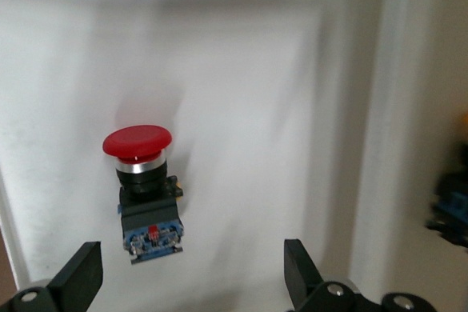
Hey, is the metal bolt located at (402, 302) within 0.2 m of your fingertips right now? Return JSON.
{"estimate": true}
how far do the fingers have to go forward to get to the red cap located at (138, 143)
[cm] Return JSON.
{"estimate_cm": 2.2}
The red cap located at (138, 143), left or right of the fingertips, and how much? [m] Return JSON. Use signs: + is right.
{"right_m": -0.033}
